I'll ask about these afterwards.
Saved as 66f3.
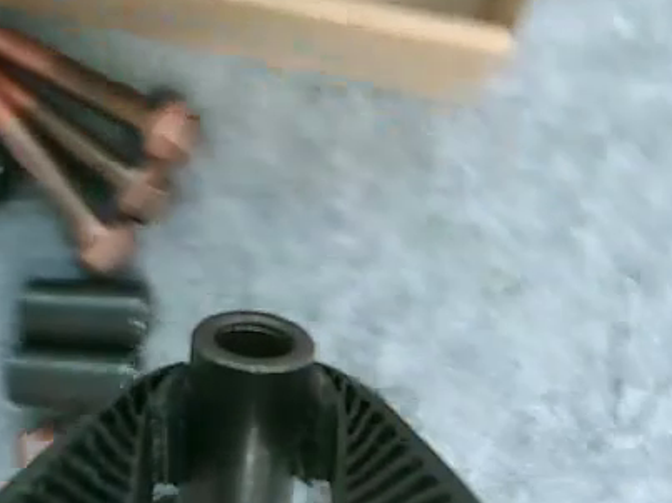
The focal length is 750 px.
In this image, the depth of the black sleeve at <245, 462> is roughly 11.5 cm.
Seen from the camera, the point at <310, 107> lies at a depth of 21.6 cm.
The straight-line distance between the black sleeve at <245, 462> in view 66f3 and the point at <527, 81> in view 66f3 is 14.6 cm.
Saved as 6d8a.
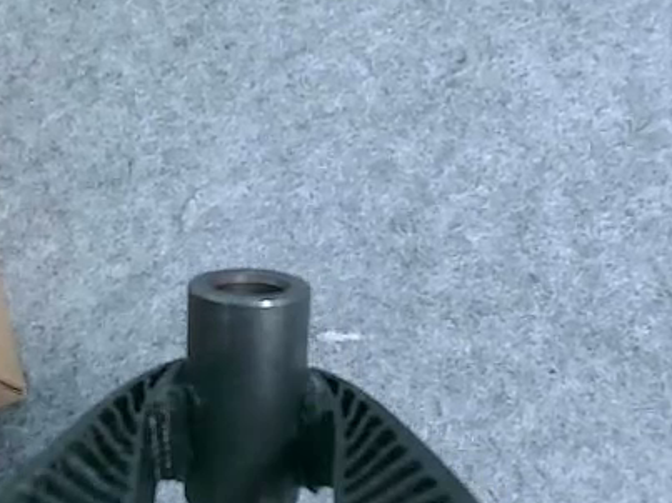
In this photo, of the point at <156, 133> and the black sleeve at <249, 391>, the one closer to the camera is the black sleeve at <249, 391>.
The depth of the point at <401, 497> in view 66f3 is 9.5 cm.
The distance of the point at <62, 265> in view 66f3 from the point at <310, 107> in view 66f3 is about 8.5 cm.
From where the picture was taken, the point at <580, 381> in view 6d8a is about 22.6 cm away.
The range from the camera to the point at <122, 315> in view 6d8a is 23.7 cm.
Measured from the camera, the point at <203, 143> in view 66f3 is 21.5 cm away.
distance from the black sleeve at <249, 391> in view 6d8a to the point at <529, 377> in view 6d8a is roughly 13.5 cm
